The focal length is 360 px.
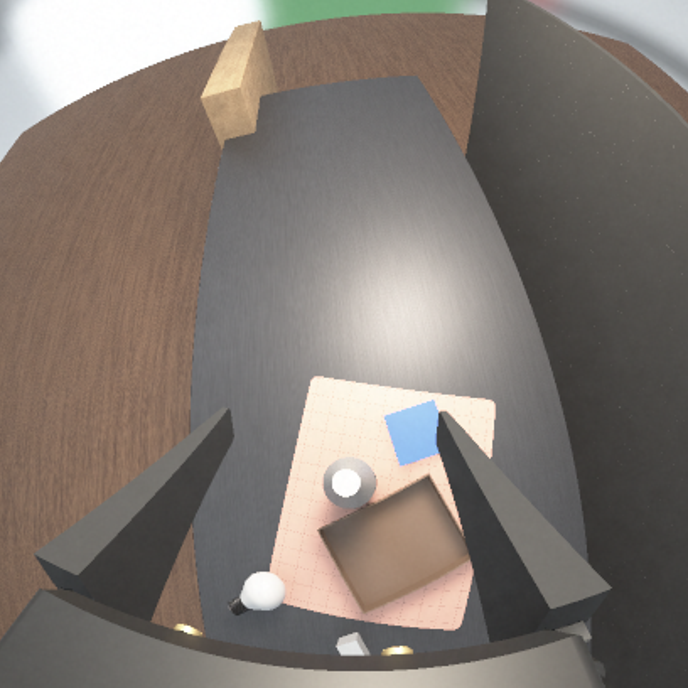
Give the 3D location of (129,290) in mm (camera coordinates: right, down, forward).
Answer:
(-1052, -244, 1515)

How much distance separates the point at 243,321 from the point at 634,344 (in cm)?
73.5

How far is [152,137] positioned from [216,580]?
278.4 centimetres

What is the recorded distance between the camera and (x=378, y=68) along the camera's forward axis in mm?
2128

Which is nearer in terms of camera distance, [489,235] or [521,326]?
[521,326]

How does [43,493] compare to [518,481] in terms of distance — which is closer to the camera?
[518,481]

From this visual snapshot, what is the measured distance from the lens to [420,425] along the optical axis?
500 millimetres

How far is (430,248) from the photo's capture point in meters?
0.621

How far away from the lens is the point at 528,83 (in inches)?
25.41

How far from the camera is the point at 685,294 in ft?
1.231

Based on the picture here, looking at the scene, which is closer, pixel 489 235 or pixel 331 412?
pixel 331 412

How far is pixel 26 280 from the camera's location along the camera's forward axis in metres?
1.680

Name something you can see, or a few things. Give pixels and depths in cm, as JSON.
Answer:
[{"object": "bottle", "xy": [349, 483], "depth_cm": 36.1}, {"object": "block", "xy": [353, 646], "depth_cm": 36.3}, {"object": "tile", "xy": [413, 432], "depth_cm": 49.7}, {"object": "tray", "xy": [395, 543], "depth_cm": 44.1}, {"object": "bulb", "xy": [258, 594], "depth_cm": 38.0}]

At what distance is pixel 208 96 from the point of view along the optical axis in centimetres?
69.6

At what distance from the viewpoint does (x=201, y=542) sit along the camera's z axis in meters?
0.464

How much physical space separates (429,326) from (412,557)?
0.354 metres

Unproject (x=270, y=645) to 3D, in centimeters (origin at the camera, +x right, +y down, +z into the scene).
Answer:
(-10.7, 45.1, 39.4)

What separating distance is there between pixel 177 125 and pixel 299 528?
8.954 feet
